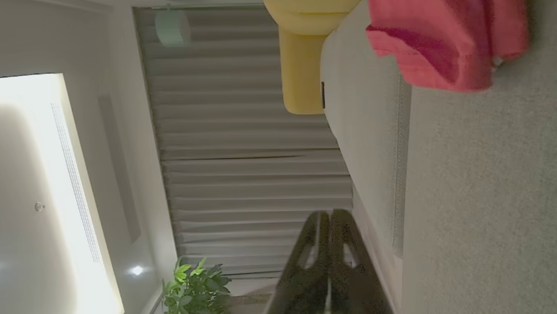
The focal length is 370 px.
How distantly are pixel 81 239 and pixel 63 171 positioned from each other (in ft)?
1.825

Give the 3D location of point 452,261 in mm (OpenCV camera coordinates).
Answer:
(129, 77, 251)

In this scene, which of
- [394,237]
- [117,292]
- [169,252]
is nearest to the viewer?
[394,237]

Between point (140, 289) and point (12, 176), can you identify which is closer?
point (12, 176)

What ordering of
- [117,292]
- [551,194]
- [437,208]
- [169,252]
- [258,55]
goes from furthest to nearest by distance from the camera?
[169,252] → [258,55] → [117,292] → [437,208] → [551,194]

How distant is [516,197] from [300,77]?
2815 mm

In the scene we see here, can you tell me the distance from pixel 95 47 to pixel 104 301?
2.271 meters

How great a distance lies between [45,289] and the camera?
260.8 cm

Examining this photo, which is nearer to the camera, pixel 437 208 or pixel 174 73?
pixel 437 208

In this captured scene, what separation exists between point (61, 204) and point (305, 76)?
2.051 meters

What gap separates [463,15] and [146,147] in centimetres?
416.3

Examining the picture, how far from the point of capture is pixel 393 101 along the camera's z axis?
24.46 inches

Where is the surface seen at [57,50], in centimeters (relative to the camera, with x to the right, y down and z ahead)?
(-168.8, -80.7, 310.5)

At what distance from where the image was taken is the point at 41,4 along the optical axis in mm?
2952

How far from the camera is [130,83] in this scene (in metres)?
3.924

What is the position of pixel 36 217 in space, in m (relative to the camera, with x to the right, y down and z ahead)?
(-1.614, 0.416, 2.617)

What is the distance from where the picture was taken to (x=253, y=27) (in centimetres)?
373.2

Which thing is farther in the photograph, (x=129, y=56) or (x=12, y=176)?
(x=129, y=56)

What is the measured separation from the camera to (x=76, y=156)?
9.853 feet

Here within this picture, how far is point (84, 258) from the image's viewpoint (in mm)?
3060

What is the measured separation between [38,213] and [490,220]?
3.012m

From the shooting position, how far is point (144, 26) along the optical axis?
3.827 meters

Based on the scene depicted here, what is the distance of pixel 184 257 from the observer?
176.78 inches
